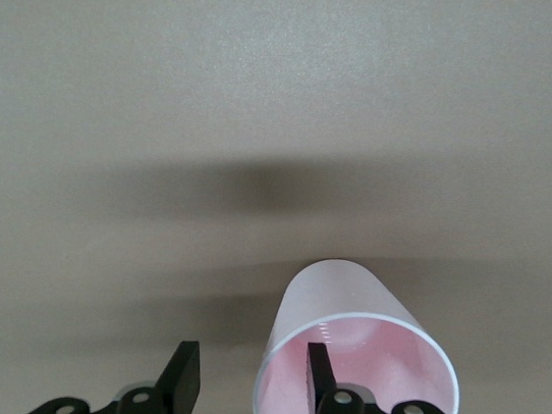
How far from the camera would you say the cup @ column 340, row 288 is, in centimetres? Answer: 17 centimetres
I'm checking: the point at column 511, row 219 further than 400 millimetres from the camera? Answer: no
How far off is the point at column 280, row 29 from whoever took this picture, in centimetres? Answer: 19 centimetres
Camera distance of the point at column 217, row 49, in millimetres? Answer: 196 millimetres
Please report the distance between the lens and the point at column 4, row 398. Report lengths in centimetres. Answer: 25 centimetres
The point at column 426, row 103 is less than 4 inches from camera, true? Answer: no
